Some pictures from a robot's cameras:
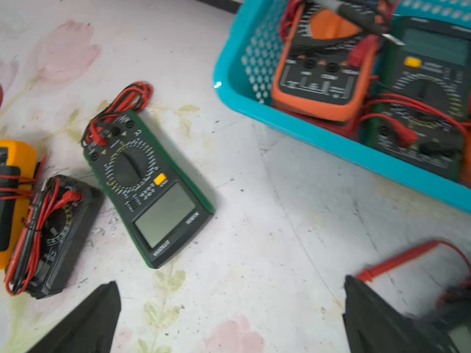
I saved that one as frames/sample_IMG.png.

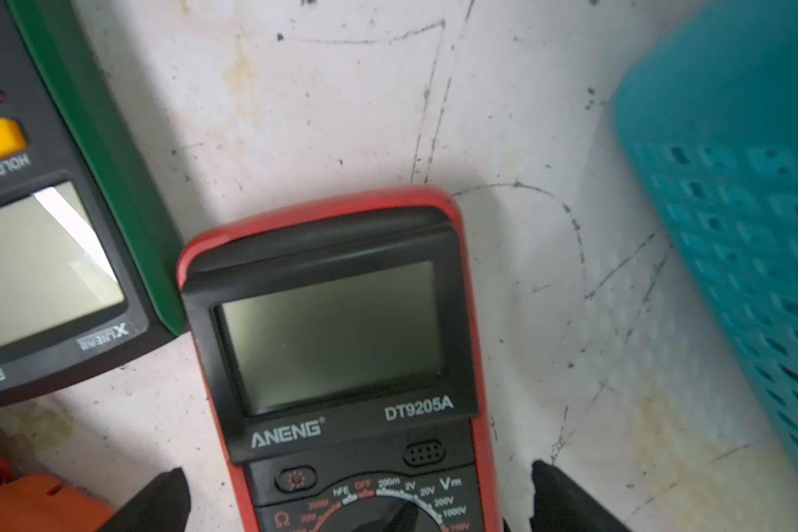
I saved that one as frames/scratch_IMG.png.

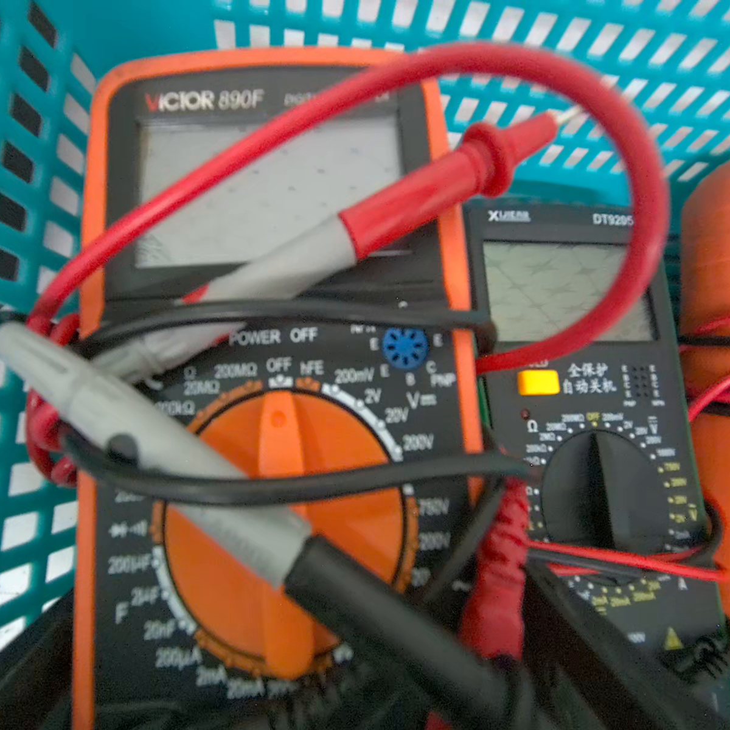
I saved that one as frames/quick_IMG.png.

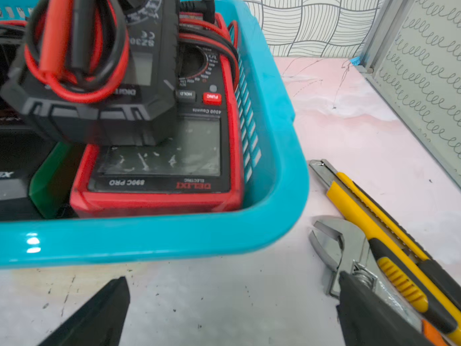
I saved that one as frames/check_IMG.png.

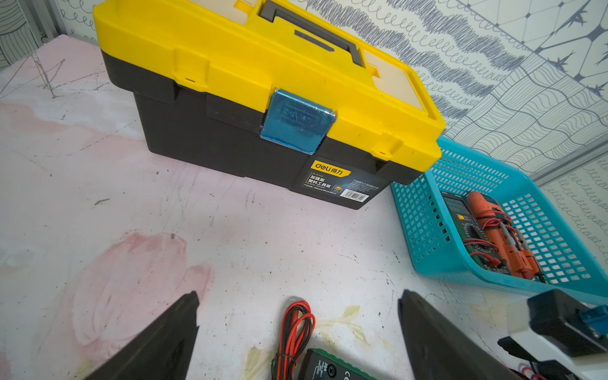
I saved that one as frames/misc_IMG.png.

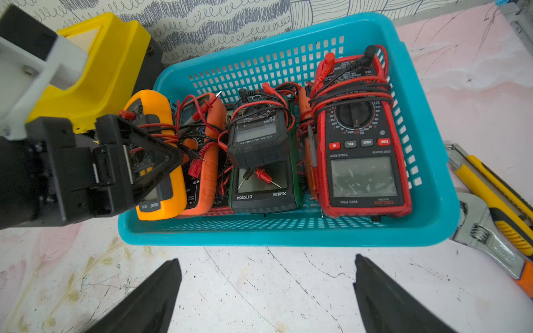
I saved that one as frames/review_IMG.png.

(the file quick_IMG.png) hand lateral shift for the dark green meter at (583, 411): 94 millimetres right
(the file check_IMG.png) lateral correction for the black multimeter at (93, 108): left
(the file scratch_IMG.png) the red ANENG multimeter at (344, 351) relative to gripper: 3 millimetres left, then 24 millimetres up, then 24 millimetres forward
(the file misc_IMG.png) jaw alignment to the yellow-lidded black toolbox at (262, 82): 34 millimetres left, then 78 millimetres up
